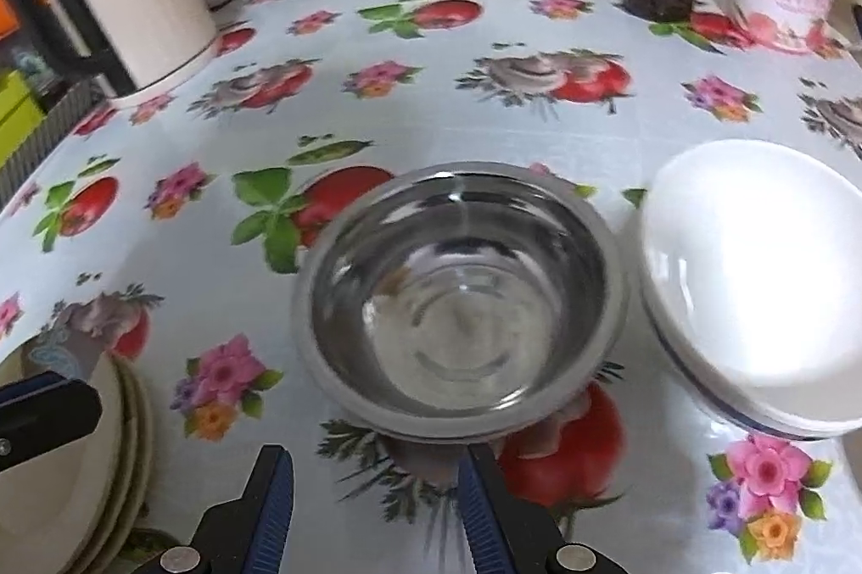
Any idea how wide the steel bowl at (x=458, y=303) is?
About 12.5 centimeters.
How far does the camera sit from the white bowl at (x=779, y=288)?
About 15.1 centimeters.
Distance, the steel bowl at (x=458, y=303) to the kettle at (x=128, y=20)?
About 42.4 centimeters.
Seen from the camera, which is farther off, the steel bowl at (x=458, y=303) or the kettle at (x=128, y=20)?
The kettle.
